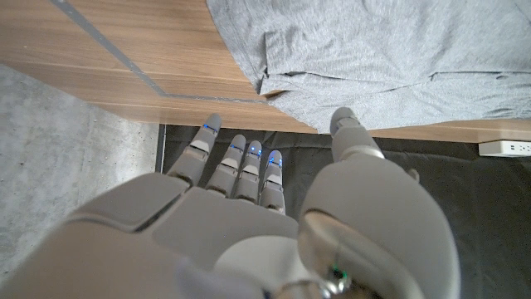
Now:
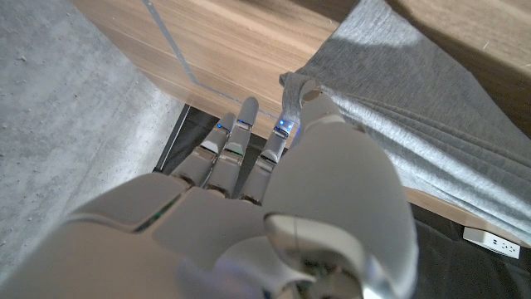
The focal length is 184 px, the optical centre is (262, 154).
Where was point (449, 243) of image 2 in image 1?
[468, 165]
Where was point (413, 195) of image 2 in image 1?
[426, 132]
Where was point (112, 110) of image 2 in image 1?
[77, 163]
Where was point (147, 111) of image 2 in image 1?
[119, 148]
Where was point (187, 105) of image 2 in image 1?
[162, 125]
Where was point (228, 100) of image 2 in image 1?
[208, 102]
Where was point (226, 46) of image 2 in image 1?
[189, 28]
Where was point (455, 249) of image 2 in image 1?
[475, 169]
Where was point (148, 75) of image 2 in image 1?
[106, 107]
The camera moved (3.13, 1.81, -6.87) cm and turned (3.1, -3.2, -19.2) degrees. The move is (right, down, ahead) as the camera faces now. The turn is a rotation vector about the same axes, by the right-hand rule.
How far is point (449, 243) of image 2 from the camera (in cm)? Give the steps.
In image 1: (468, 165)
Lens distortion: small, but non-square pixels can throw off triangulation
Depth by eye ~ 71.4 cm
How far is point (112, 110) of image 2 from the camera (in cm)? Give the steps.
In image 1: (77, 163)
Lens distortion: small
Without the rotation = (77, 163) rotated by (-3.1, 3.2, 19.2) degrees = (102, 116)
Disparity in x = 102 - 112 = -10 px
Pixels from centre = 102 - 262 = -160 px
Depth = (focal length * move right - pixels from centre * move ahead) / disparity = (184 * 3.13 - (-160) * (-6.87)) / (-10) = (575.92 - 1099.2) / (-10) = -523.28 / (-10) = 52.3 cm
